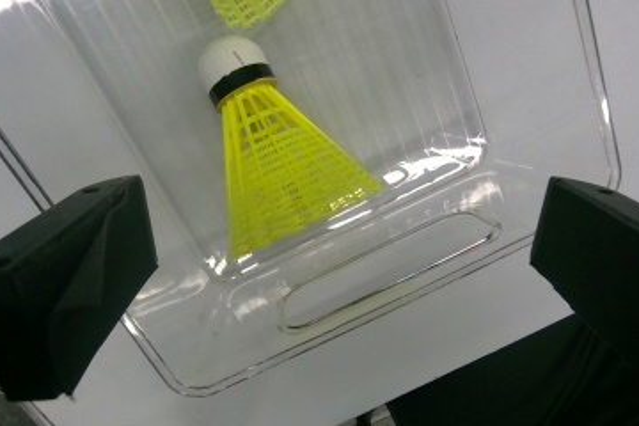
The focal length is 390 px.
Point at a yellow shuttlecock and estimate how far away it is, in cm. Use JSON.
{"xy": [297, 180], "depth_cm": 14.3}
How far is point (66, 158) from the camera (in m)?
0.168
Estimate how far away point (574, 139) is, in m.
0.199
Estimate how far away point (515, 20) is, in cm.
17.7
